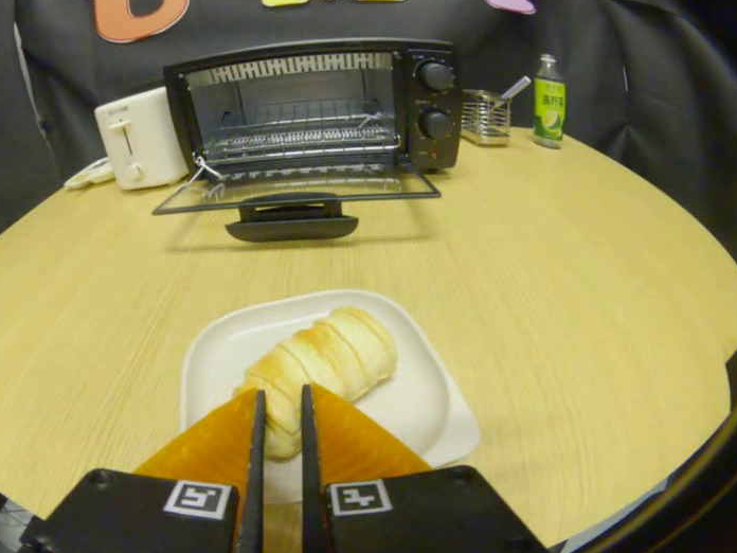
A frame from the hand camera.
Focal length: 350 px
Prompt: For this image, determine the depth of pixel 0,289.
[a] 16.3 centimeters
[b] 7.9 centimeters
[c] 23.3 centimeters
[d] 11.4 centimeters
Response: [c]

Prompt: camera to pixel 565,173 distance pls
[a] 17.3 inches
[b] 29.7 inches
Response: [a]

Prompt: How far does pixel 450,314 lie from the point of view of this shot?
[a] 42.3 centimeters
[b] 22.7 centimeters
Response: [b]

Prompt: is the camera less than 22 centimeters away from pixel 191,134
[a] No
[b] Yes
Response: [a]

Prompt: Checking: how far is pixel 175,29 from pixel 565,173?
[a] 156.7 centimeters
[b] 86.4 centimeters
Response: [b]

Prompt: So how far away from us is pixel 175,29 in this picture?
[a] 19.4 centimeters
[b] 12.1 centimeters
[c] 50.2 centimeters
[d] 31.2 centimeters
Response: [c]

